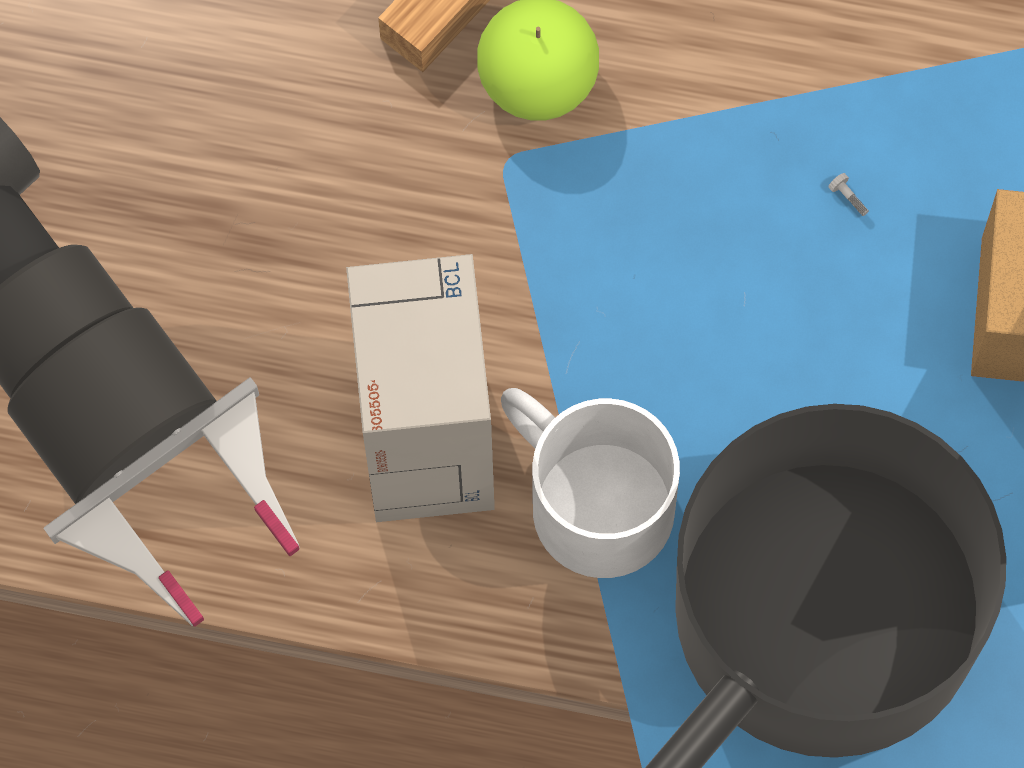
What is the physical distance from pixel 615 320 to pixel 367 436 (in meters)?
0.23

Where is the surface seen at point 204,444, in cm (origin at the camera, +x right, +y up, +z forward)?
(-16.9, -3.3, 205.0)

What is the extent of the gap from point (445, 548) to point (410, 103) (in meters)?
0.26

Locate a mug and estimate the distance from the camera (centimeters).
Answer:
[599,482], 203.7 centimeters

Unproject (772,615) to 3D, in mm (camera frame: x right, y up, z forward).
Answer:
(140, -125, 2013)

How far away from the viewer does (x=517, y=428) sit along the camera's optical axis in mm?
2026

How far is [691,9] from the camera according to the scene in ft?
6.99

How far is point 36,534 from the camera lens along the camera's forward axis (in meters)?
2.04

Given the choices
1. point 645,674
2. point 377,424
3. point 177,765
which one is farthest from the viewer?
point 177,765

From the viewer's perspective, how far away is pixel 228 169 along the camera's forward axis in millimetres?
2101

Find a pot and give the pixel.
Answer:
(832, 584)

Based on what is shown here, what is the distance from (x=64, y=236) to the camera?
6.855 ft

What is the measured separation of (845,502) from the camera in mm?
2033

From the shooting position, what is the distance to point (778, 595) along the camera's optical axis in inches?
79.40

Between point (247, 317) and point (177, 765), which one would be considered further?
point (177, 765)

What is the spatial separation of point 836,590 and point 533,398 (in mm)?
196

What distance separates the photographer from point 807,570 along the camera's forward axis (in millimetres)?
2021

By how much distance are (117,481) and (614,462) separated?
1.189 ft

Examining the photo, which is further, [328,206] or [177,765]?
[177,765]
